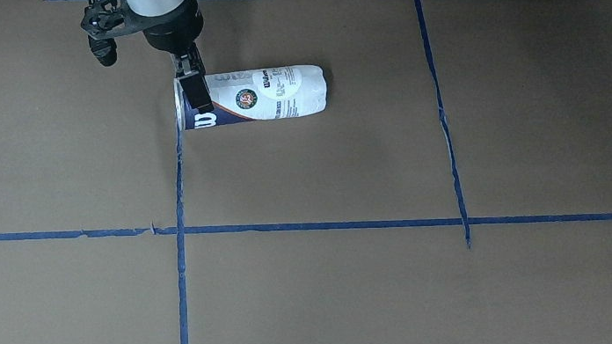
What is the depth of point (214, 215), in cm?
84.5
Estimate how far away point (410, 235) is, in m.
0.847
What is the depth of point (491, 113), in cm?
93.3
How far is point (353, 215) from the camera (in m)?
0.852
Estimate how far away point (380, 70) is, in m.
0.957
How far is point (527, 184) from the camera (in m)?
0.884
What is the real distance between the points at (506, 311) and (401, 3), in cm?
51.0
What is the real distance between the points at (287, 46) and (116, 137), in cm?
30.7
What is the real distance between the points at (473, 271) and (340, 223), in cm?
18.9
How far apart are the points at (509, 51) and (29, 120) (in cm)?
75.9
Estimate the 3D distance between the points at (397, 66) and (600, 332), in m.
0.465
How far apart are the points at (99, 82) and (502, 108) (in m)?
0.619
